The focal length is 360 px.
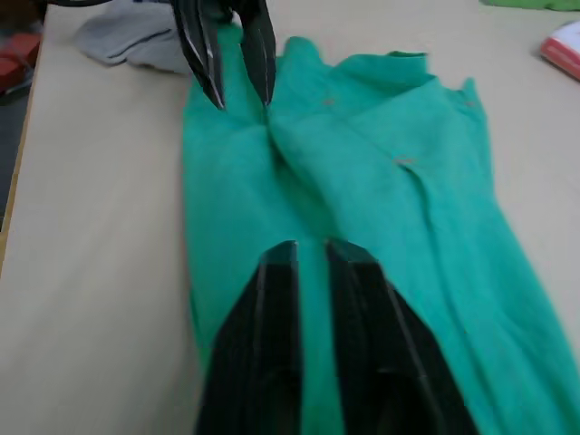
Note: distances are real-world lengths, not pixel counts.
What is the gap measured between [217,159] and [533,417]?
0.185 metres

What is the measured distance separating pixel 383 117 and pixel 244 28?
0.361 ft

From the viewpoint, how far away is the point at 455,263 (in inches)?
7.03

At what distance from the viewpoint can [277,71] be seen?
0.874 ft

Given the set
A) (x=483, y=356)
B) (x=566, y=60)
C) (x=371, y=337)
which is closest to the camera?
(x=371, y=337)

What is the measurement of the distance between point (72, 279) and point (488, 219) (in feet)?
0.742

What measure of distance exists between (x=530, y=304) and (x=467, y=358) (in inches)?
1.86

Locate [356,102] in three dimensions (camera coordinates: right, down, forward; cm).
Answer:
(5.1, -8.7, 27.1)

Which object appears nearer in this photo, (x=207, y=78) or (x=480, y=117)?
(x=207, y=78)

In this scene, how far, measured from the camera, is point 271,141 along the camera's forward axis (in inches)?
8.29

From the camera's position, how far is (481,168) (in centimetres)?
23.7

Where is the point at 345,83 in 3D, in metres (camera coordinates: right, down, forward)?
(0.045, -0.106, 0.283)

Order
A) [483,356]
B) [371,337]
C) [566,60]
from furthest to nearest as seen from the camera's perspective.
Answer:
[566,60] → [483,356] → [371,337]

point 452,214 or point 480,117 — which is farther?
point 480,117

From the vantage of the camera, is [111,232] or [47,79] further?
[47,79]

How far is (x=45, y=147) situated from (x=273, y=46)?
16.6cm

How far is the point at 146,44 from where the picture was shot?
0.311 m

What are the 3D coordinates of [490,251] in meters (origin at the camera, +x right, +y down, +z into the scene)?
(0.108, 0.019, 0.188)

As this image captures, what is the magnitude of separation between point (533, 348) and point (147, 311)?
0.178 m

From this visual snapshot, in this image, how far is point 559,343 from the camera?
156mm

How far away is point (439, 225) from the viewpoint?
189 mm

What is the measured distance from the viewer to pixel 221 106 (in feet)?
0.665

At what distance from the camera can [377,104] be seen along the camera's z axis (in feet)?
0.884
